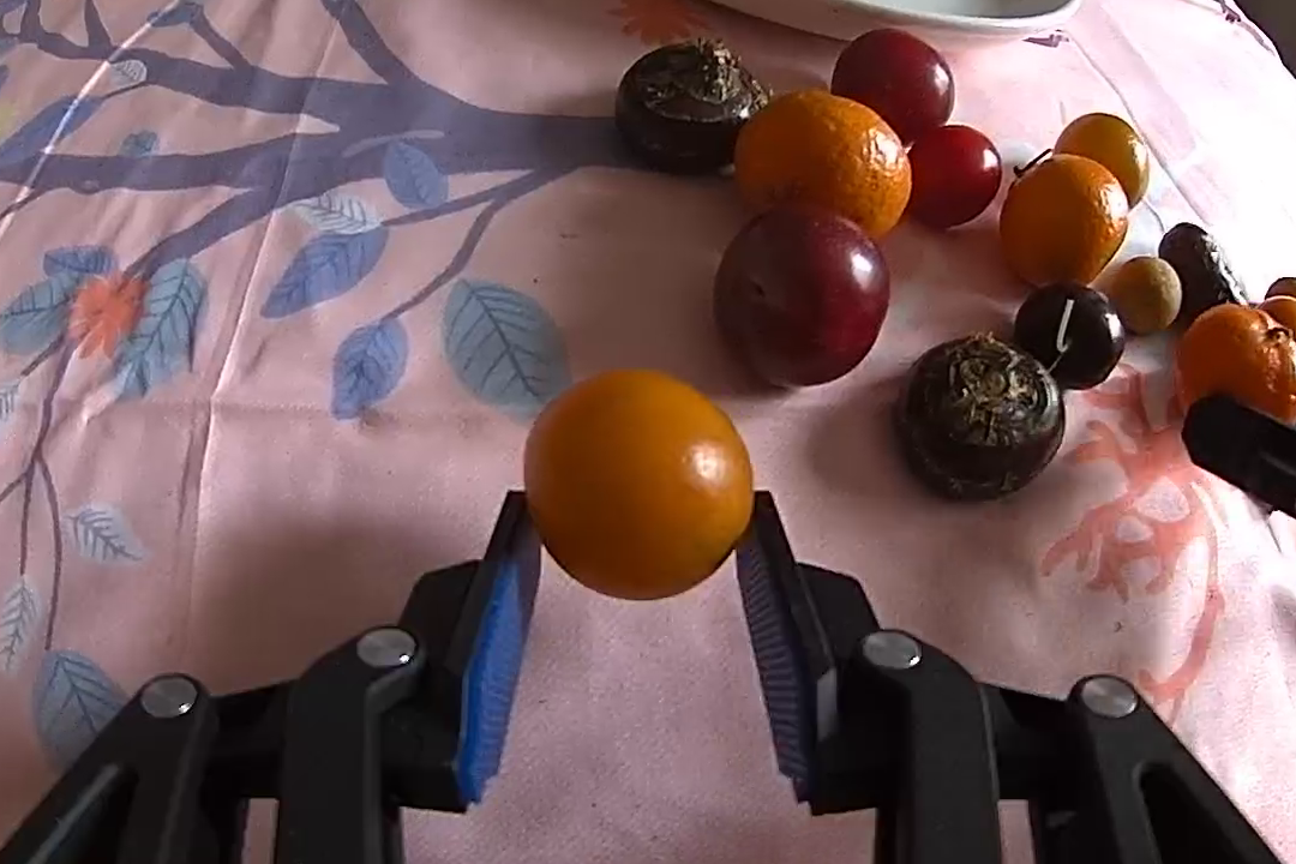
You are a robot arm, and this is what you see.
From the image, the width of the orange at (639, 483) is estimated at 3 centimetres.
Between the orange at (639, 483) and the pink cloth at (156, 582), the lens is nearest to the orange.
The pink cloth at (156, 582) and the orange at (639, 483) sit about 11 centimetres from each other.
